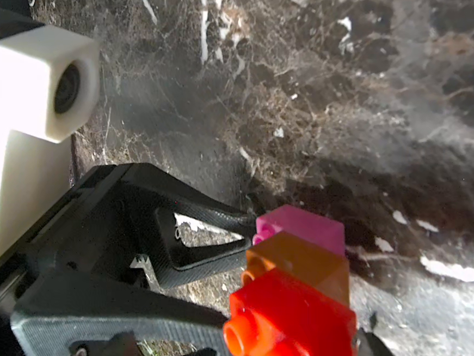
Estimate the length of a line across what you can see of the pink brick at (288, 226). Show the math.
Physical size ≈ 3.5 cm
Opposite edges: (256, 222), (343, 234)
Apparent size = √((343 − 256)² + (234 − 222)²) = 88 px
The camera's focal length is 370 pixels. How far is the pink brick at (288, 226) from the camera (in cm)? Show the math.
Depth = focal length × physical size ÷ apparent size = 370 × 3.5 ÷ 88 = 14.7 cm
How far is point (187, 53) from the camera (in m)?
0.21
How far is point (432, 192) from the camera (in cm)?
11.5
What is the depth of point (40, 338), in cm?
12.0
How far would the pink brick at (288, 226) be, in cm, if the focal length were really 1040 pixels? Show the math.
Depth = focal length × physical size ÷ apparent size = 1040 × 3.5 ÷ 88 = 41.4 cm
